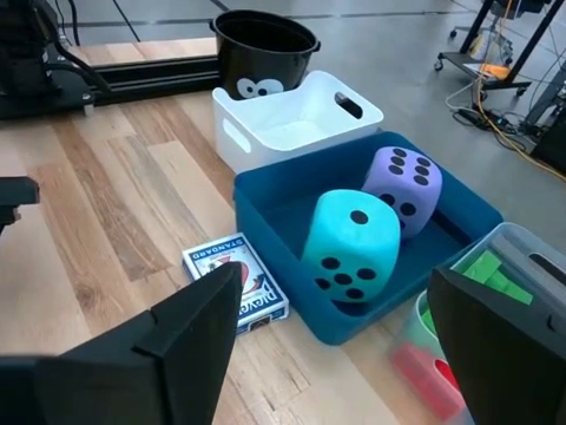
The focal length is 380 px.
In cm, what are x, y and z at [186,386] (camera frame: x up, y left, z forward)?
(-3.1, 1.7, 7.0)

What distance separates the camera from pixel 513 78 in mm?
3011

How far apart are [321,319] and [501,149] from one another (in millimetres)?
2699

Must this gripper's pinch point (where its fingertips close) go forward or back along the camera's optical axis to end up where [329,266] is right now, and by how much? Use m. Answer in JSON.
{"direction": "forward", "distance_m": 0.236}

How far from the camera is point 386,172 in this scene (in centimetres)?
40.9

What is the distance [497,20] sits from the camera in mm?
3268

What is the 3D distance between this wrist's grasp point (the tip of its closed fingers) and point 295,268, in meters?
0.222

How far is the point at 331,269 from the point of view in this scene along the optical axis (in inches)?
13.64

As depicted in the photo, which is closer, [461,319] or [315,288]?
[461,319]

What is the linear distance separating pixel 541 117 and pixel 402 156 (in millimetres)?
2989

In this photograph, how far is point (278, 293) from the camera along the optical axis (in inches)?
13.89

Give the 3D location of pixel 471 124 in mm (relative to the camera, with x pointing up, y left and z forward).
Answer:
(633, -1357, 2707)

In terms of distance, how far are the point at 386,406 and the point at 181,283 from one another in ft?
0.695

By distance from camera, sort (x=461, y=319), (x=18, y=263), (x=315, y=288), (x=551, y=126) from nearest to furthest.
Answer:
(x=461, y=319) → (x=315, y=288) → (x=18, y=263) → (x=551, y=126)

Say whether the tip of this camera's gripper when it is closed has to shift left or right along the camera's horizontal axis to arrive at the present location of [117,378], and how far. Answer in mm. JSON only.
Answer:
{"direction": "left", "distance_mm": 36}

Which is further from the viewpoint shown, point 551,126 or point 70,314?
point 551,126

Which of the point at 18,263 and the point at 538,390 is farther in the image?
the point at 18,263

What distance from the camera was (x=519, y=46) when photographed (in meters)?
3.313

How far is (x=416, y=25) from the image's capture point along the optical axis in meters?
4.162

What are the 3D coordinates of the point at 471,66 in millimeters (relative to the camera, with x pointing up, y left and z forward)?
(1209, -1563, 3116)

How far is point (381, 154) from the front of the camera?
431 millimetres

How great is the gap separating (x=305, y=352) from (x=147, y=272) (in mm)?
165

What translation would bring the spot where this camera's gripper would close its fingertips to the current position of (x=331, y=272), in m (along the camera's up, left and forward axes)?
(-0.035, -0.029, 0.239)

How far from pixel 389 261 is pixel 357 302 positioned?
2.36 inches

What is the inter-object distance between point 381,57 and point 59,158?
130.64 inches

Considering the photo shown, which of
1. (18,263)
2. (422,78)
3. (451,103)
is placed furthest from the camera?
(422,78)

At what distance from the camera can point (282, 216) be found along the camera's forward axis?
1.475 ft
